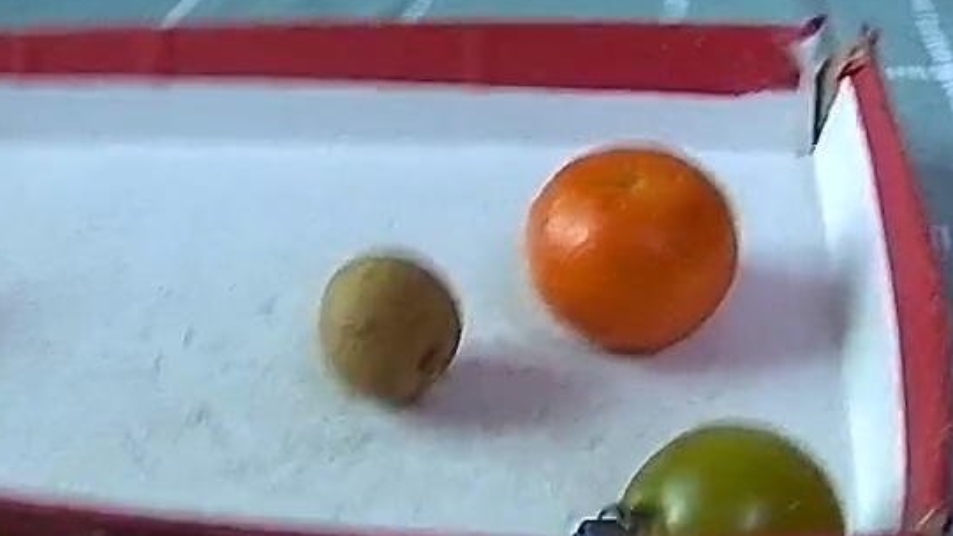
Q: Would it be wrong to deny that the green tomato at pixel (717,485) is to the right of the brown fruit at pixel (384,309), from the camera's perspective?
A: yes
Q: Where, left or right, would the green tomato at pixel (717,485) be in a top-bottom flipped copy of the picture?
A: right
Q: Where should a robot be, right or left of the shallow red-rimmed white box at pixel (101,230), to pull it away from the side edge of the picture it's nearest?
A: right
